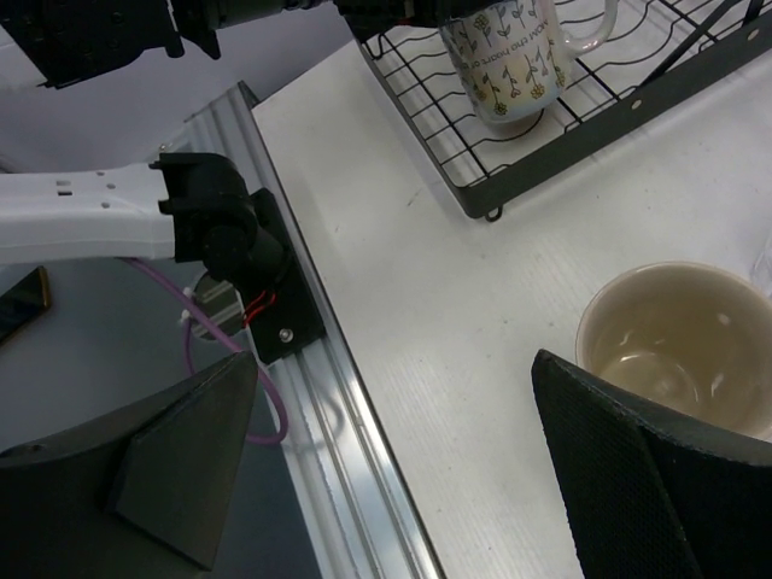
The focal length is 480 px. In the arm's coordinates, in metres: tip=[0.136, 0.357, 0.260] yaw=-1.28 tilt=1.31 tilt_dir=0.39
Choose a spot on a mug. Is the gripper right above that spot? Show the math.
Mug: at (510, 51)
Going straight down, the gripper lands at: (506, 442)
Offset right in the picture ≈ 0.046 m
Offset up in the picture ≈ 0.255 m
Picture right, in the arm's axes = (cos(yaw), sin(yaw)) = (cos(-1.28), sin(-1.28)) = (0.287, -0.958)
Picture up, in the arm's axes = (-sin(yaw), cos(yaw)) = (0.958, 0.287)
Move = offset right * picture right + offset up * picture up = 0.046 * (0.287, -0.958) + 0.255 * (0.958, 0.287) = (0.257, 0.029) m
Goal = tip + move = (0.136, 0.357) + (0.257, 0.029) = (0.393, 0.386) m
Distance to move = sqrt(0.257^2 + 0.029^2) = 0.259 m
Lined up (within 0.02 m)? 0.259 >= 0.02, so no
